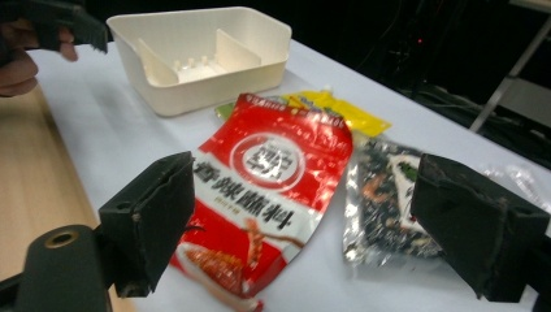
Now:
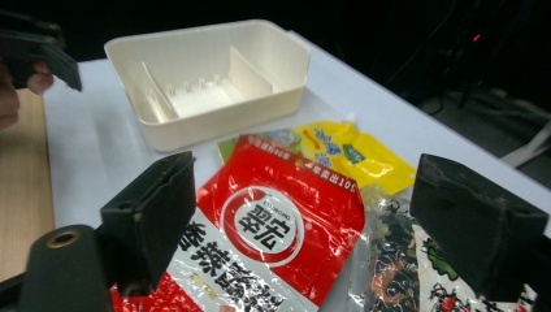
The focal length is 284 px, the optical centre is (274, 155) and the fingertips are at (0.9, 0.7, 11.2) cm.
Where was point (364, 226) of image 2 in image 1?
[351, 155]
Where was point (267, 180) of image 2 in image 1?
[268, 128]
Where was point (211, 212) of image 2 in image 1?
[222, 156]
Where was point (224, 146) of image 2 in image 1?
[222, 109]
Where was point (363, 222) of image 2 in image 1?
[351, 152]
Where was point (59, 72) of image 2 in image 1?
[87, 35]
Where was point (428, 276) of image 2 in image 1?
[403, 183]
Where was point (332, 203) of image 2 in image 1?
[325, 141]
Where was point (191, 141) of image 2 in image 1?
[192, 107]
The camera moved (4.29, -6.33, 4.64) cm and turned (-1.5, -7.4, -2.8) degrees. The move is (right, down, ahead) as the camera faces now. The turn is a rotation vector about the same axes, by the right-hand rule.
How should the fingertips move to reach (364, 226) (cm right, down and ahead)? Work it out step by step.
Match in image 1: (351, 155)
Lens distortion: small
Corrected for the turn = (351, 155) rotated by (1.5, 7.4, 2.8) degrees = (392, 152)
Disparity in y = 152 - 226 = -74 px
Pixels from centre = 152 - 155 = -3 px
Depth = (focal length * move down - pixels from centre * move ahead) / disparity = (284 * (-6.33) - (-3) * 4.64) / (-74) = (-1797.72 - (-13.92)) / (-74) = -1783.8 / (-74) = 24.1 cm
Right of the camera = (x - centre x) * depth / focal length = (364 - 274) * 24.1 / 284 = 7.6 cm
Down from the camera = (y - centre y) * depth / focal length = (226 - 155) * 24.1 / 284 = 6.0 cm
From the fingertips = (right, down, depth) - fingertips = (7.6, 6.0, 24.1) - (0.9, 0.7, 11.2) = (6.7, 5.3, 12.9) cm
Between the fingers? no
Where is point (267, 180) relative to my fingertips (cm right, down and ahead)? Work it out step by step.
Match in image 1: (268, 128)
Lens distortion: small
Corrected for the turn = (268, 128) rotated by (1.5, 7.4, 2.8) degrees = (306, 121)
Disparity in y = 121 - 180 = -59 px
Pixels from centre = 121 - 155 = -34 px
Depth = (focal length * move down - pixels from centre * move ahead) / disparity = (284 * (-6.33) - (-34) * 4.64) / (-59) = (-1797.72 - (-157.76)) / (-59) = -1639.96 / (-59) = 27.8 cm
Right of the camera = (x - centre x) * depth / focal length = (267 - 274) * 27.8 / 284 = -0.7 cm
Down from the camera = (y - centre y) * depth / focal length = (180 - 155) * 27.8 / 284 = 2.4 cm
From the fingertips = (right, down, depth) - fingertips = (-0.7, 2.4, 27.8) - (0.9, 0.7, 11.2) = (-1.6, 1.7, 16.6) cm
Between the fingers? no
